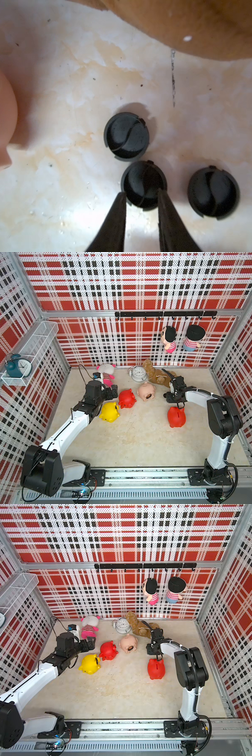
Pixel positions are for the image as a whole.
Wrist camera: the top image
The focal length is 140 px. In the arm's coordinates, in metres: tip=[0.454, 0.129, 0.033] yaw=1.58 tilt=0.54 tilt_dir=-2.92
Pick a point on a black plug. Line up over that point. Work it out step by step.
Black plug: at (143, 185)
Where the gripper would land: (143, 192)
Error right in the image: about -0.001 m
Error up in the image: about 0.005 m
Image right, in the arm's axes = (cos(yaw), sin(yaw)) = (cos(1.58), sin(1.58)) = (-0.009, 1.000)
Image up, in the arm's axes = (-sin(yaw), cos(yaw)) = (-1.000, -0.009)
Move = error right * image right + error up * image up = -0.001 * (-0.009, 1.000) + 0.005 * (-1.000, -0.009) = (-0.005, -0.001) m
Target = tip + move = (0.454, 0.129) + (-0.005, -0.001) = (0.449, 0.128) m
Length of the move = sqrt((-0.005)^2 + (-0.001)^2) = 0.005 m
Lined up to begin with (within 0.02 m)? 0.005 < 0.02, so yes
